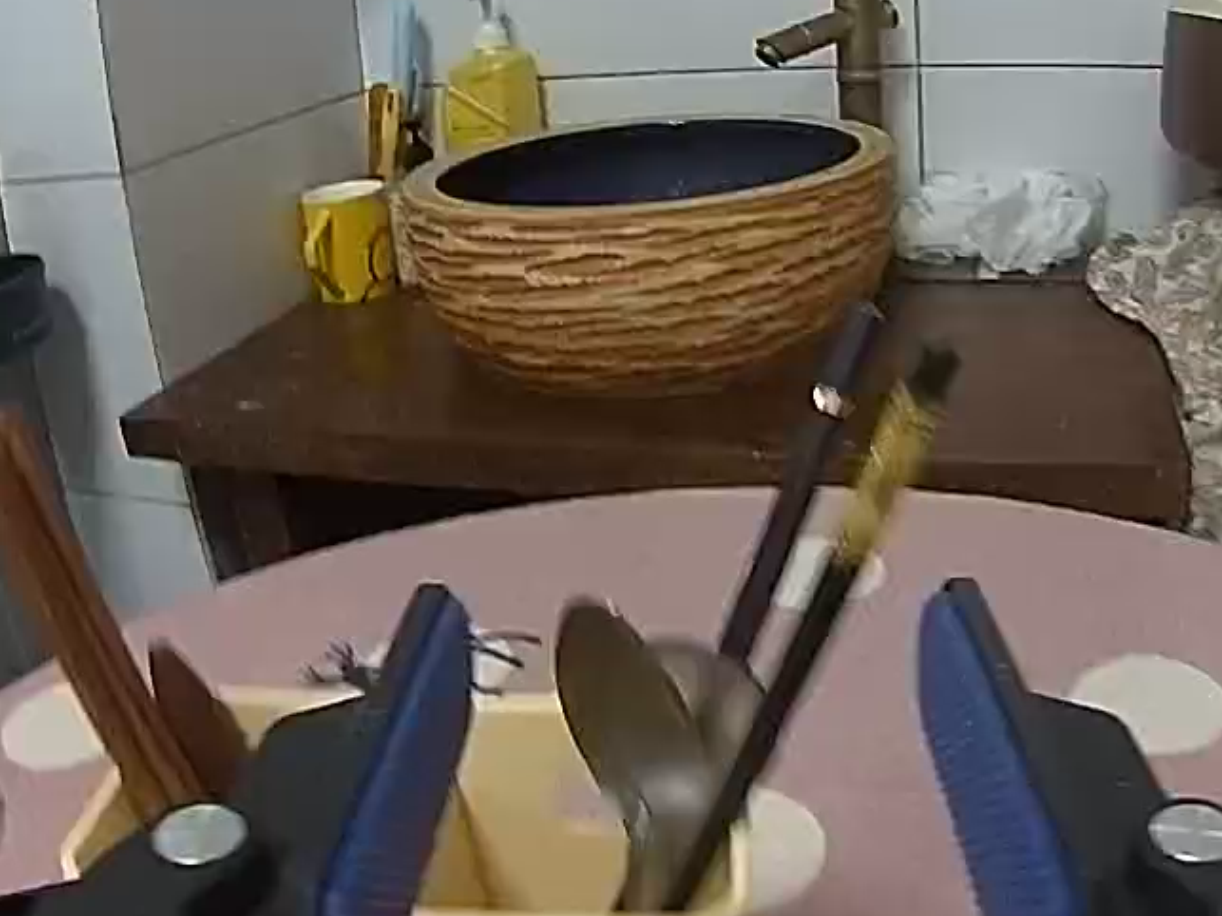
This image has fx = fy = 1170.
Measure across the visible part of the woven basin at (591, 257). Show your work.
Actual size ≈ 34.6 cm
Edges: (409, 265), (887, 247)
Size in the image = √((887 - 409)² + (265 - 247)²) = 478 px
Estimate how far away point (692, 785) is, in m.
0.212
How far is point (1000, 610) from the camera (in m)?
0.531
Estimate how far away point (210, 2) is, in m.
0.955
